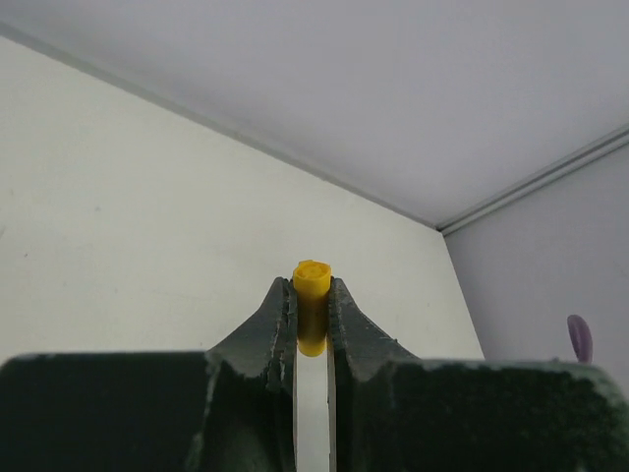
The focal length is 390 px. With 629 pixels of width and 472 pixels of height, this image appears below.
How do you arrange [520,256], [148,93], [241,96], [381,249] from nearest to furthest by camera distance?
[148,93]
[241,96]
[381,249]
[520,256]

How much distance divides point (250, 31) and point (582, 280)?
736 mm

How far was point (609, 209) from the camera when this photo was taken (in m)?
0.73

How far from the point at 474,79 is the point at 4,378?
656mm

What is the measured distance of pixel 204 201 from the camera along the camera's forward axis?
479mm

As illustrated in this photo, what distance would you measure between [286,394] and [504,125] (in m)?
0.72

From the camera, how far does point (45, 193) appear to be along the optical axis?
1.156 ft

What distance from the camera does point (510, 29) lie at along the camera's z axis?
0.51m

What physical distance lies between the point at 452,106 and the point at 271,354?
0.64 m

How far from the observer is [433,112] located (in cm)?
62.5

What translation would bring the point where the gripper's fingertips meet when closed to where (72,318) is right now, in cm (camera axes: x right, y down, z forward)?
(-20.4, 4.8, 17.2)

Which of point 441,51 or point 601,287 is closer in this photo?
point 441,51

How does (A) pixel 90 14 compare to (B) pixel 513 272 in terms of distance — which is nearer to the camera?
(A) pixel 90 14

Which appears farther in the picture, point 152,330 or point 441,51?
point 441,51

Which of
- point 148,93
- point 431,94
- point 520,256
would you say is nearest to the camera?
point 148,93

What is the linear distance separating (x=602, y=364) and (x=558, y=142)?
0.42m

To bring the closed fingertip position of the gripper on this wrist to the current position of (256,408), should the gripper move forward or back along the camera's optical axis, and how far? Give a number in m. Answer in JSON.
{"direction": "back", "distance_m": 0.099}

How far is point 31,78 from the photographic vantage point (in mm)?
397

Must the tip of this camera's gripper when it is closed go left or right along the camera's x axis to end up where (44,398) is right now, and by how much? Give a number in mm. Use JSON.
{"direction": "left", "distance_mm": 23}

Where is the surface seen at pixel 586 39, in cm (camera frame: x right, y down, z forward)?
(38.6, -28.5, 54.3)

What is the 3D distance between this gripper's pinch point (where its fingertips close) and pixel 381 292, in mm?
515

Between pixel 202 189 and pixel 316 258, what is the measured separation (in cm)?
19.2

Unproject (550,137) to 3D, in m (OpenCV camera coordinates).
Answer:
(0.447, -0.195, 0.723)

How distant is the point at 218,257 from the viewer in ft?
1.49

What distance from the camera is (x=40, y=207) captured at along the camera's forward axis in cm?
34.3

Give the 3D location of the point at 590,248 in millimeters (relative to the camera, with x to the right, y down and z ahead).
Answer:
(536, 16, 742)

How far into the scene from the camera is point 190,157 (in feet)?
1.62
